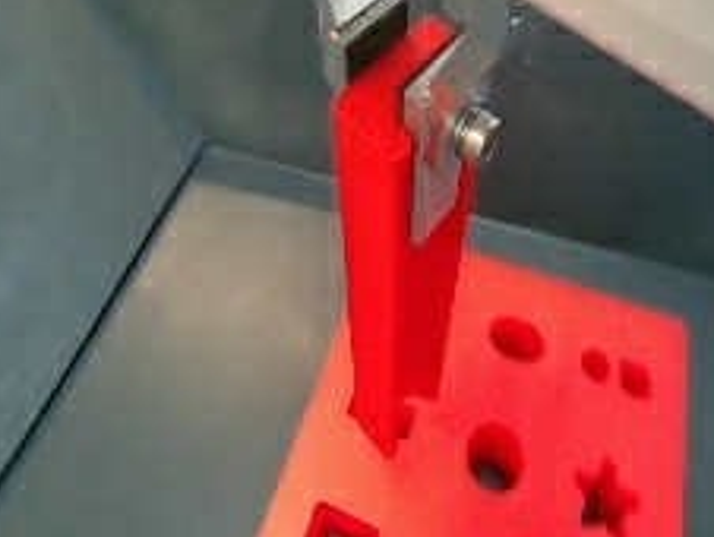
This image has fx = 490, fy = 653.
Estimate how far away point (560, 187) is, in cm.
42.8
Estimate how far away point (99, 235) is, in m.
0.446
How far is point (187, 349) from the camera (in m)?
0.418
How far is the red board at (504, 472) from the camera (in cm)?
29.9
